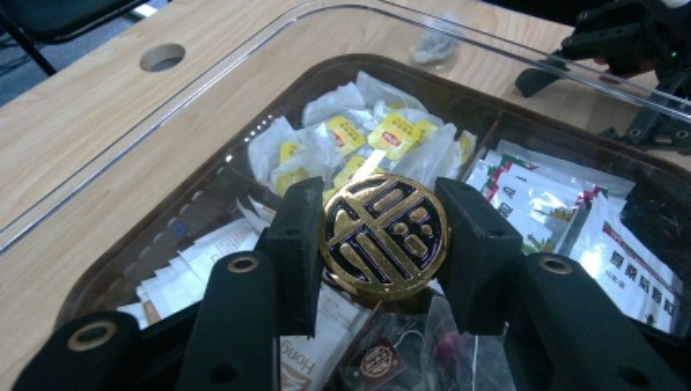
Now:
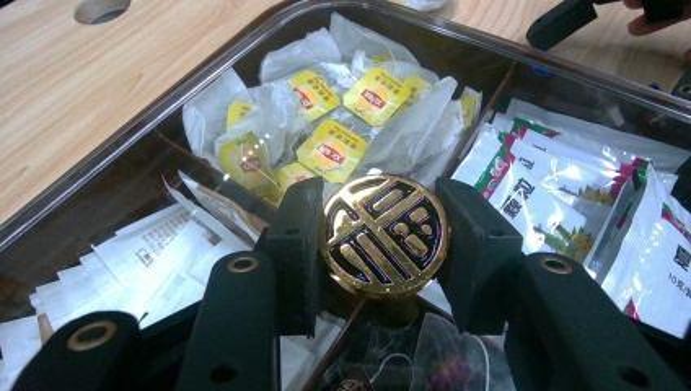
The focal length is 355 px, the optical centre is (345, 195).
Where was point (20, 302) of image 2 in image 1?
[128, 292]
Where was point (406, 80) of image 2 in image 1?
[417, 124]
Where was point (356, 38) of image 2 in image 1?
[377, 90]
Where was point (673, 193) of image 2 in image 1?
[623, 213]
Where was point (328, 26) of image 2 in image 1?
[355, 81]
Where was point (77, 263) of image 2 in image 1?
[168, 264]
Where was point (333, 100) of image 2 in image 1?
[359, 139]
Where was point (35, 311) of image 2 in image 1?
[139, 300]
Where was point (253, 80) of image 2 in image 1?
[298, 124]
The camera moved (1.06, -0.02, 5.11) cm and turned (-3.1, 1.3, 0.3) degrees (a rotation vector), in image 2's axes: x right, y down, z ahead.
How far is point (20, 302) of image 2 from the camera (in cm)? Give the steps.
Same point in image 1: (128, 292)
Lens distortion: small
Corrected for the turn = (128, 292) rotated by (3.1, -1.3, -0.3) degrees = (120, 274)
Parallax in x = 120 - 20 = 100 px
Pixels from centre = 120 - 345 = -225 px
Depth = (focal length * move right - pixels from centre * move ahead) / parallax = (355 * 1.06 - (-225) * 5.11) / 100 = (376.3 - (-1149.75)) / 100 = 1526.05 / 100 = 15.3 cm
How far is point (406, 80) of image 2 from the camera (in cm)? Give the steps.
Same point in image 1: (417, 124)
Lens distortion: small
Corrected for the turn = (417, 124) rotated by (3.1, -1.3, -0.3) degrees = (409, 104)
Parallax in y = 104 - 80 = 24 px
Pixels from centre = 104 - 195 = -91 px
Depth = (focal length * move down - pixels from centre * move ahead) / parallax = (355 * (-0.02) - (-91) * 5.11) / 24 = (-7.1 - (-465.01)) / 24 = 457.91 / 24 = 19.1 cm
